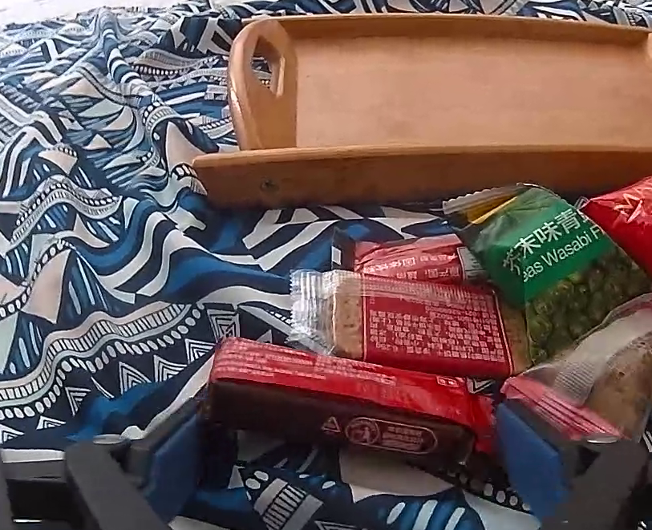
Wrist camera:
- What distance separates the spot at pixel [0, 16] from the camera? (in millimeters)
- 740 millimeters
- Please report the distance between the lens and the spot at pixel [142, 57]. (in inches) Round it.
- 16 inches
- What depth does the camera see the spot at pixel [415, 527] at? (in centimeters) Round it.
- 13 centimeters
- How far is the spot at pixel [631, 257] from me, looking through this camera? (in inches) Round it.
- 7 inches
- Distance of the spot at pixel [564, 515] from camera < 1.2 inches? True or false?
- false
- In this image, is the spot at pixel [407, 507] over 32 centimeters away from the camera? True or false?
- false
